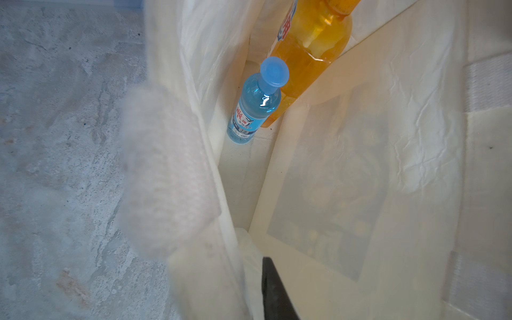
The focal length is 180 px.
- How about the small blue bottle, does it exceed 0.029 m across? Return a boolean.
= true
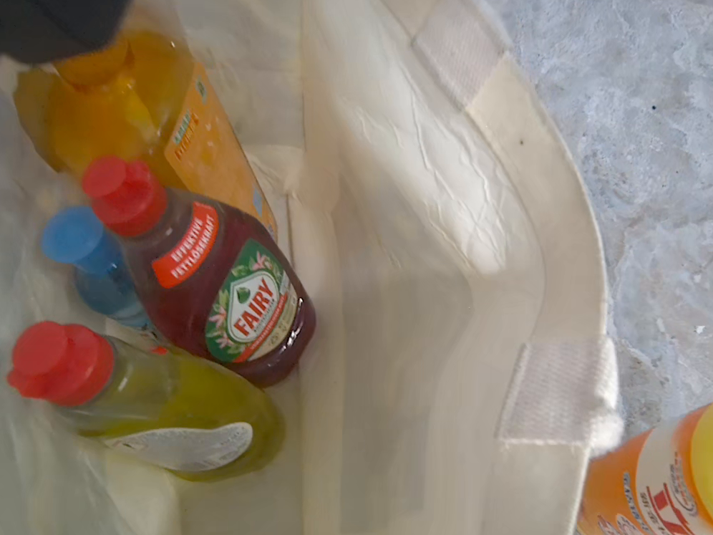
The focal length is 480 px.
- How about the dark-red bottle, does it exceed 0.05 m across? Return a boolean.
= true
